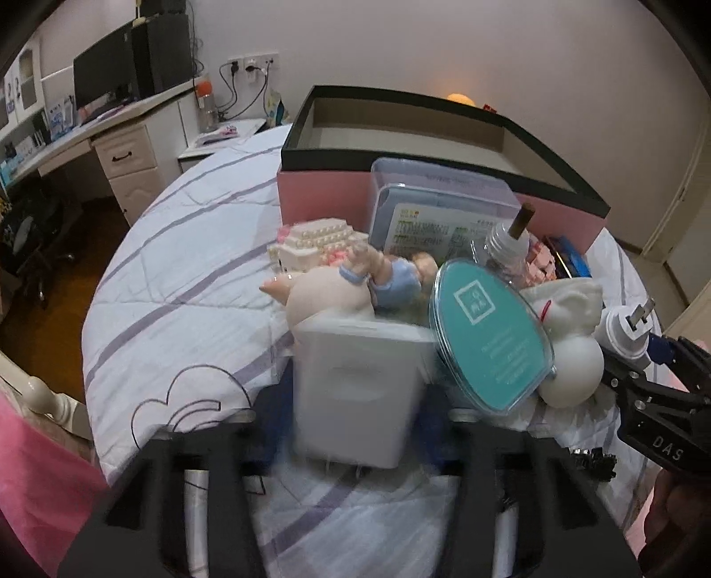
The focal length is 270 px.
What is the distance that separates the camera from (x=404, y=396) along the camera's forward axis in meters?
0.083

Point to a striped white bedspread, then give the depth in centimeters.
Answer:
[187,267], 14.8 centimeters

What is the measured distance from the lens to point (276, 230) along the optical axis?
173 mm

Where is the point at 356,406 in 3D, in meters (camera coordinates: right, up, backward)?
(0.002, -0.037, -0.083)

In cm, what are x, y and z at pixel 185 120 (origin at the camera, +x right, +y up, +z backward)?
(-68.9, 72.4, -83.2)

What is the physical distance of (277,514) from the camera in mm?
77

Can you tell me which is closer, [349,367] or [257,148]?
[349,367]

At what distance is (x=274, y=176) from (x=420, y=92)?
119.9 cm

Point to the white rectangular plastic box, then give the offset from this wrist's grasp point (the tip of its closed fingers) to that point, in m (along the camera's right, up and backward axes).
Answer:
[356, 387], offset (0.003, 0.005, 0.047)

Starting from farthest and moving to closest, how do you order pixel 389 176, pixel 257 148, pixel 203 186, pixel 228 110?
pixel 228 110, pixel 257 148, pixel 203 186, pixel 389 176

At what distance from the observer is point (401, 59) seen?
86.4 centimetres

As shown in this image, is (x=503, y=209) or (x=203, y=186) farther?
(x=203, y=186)

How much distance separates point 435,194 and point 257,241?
0.111 m

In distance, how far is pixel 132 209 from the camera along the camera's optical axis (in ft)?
2.817

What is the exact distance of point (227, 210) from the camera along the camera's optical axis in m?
0.185

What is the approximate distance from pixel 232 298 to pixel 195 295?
0.023 meters

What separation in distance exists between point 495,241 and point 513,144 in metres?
0.291

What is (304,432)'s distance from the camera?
0.279 ft

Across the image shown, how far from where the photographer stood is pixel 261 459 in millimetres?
62
